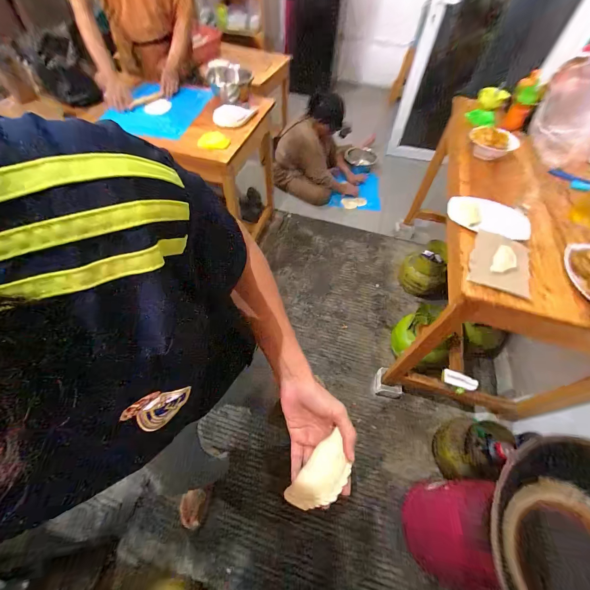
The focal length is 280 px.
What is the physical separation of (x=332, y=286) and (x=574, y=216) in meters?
1.09

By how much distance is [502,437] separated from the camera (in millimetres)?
989

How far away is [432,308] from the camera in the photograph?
4.284 ft

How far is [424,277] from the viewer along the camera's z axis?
152.4 centimetres

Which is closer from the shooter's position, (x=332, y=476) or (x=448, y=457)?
(x=332, y=476)

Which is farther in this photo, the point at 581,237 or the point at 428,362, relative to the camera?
the point at 428,362

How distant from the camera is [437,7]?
5.629 feet

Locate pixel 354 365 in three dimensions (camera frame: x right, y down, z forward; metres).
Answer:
(0.302, 0.362, 1.427)

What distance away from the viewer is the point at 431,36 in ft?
6.54

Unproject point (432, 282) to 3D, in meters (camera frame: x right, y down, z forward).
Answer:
(0.741, -0.066, 1.504)

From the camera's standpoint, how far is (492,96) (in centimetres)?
111.9

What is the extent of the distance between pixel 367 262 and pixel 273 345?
1.54m

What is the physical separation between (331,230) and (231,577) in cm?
174.2

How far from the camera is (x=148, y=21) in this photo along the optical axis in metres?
1.25

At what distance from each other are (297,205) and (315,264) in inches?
22.63

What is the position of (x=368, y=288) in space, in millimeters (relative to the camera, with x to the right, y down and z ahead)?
(444, -38, 1682)

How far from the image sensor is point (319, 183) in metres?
1.98

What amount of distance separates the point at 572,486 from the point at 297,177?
1971 mm

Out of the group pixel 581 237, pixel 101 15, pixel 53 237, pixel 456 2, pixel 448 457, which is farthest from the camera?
pixel 456 2

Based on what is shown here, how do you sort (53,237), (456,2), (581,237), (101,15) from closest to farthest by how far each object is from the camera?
(53,237)
(581,237)
(101,15)
(456,2)

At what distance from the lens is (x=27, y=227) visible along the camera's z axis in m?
0.11

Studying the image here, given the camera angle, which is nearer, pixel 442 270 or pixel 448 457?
pixel 448 457

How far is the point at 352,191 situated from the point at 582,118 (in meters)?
1.43
